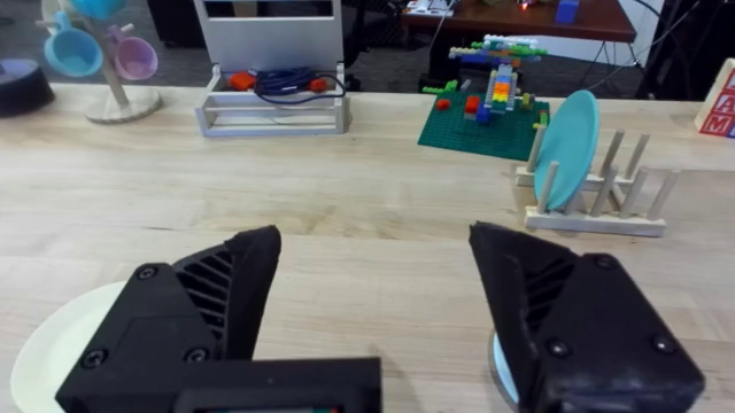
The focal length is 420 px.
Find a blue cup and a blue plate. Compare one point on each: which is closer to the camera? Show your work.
Blue cup: at (72, 51), depth ≈ 52.0 cm
Blue plate: at (570, 137), depth ≈ 39.6 cm
Comparison: 39.6 < 52.0
Closer: blue plate
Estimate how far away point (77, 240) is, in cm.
40.1
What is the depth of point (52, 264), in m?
0.38
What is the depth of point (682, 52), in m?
1.81
